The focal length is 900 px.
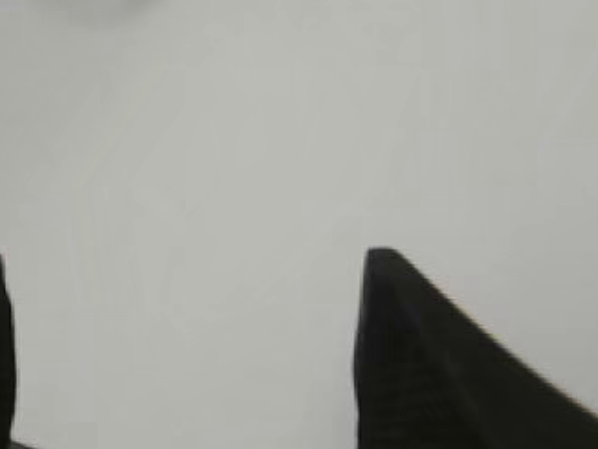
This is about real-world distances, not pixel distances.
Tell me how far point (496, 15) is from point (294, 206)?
6.45 inches

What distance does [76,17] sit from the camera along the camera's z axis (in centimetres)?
42.4

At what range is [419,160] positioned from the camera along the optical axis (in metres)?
0.421

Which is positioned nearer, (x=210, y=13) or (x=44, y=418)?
(x=44, y=418)

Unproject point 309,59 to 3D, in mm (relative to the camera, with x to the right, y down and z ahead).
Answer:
(5, -80, 438)

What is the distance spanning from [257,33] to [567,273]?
0.178m

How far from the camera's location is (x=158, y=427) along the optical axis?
341 millimetres

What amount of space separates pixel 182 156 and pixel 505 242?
145 mm

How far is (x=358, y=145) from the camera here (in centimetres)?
41.9

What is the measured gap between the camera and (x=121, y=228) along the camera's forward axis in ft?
1.233

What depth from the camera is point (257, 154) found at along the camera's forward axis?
1.334ft

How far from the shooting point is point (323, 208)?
0.399m

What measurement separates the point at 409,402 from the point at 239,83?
1.107 feet

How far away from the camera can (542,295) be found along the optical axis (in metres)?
0.399

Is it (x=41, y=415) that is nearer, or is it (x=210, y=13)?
(x=41, y=415)

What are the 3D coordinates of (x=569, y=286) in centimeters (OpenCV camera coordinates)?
(11.3, 2.5, 40.4)

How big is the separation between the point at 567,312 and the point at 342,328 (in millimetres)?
96

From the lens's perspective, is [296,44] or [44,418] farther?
[296,44]

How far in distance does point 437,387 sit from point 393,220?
0.314m

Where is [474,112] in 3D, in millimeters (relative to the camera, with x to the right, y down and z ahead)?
(83, -54, 441)

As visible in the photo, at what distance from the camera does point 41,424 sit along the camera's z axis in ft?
1.093
